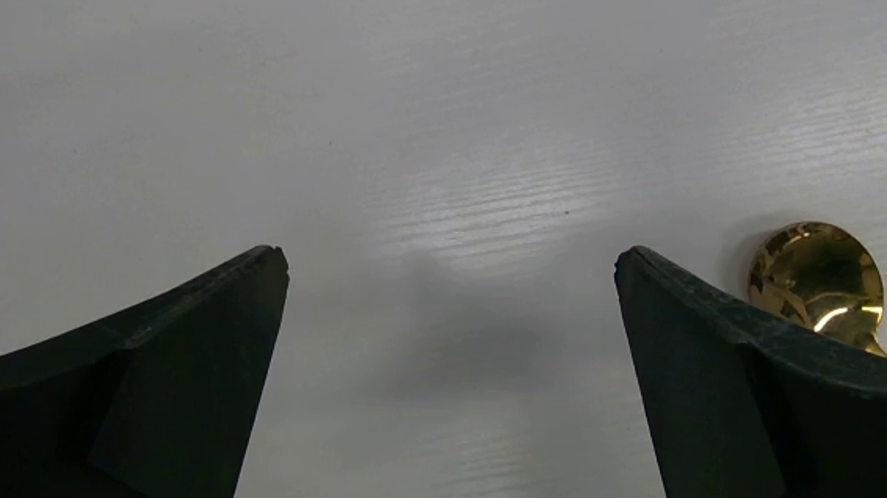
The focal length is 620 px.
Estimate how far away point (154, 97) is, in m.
0.243
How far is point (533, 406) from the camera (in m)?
0.210
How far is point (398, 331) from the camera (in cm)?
21.9
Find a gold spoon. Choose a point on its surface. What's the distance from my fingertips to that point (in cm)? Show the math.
Where the fingertips would meet: at (448, 255), depth ≈ 14.9 cm
Gold spoon: at (815, 277), depth ≈ 17.7 cm
Forward = object depth − fingertip depth = 17.7 − 14.9 = 2.8 cm
Right of the fingertips ≈ 10.6 cm
Down from the fingertips ≈ 1.0 cm
Distance = √(forward² + right² + down²) = √(2.8² + 10.6² + 1.0²) = 11.0 cm
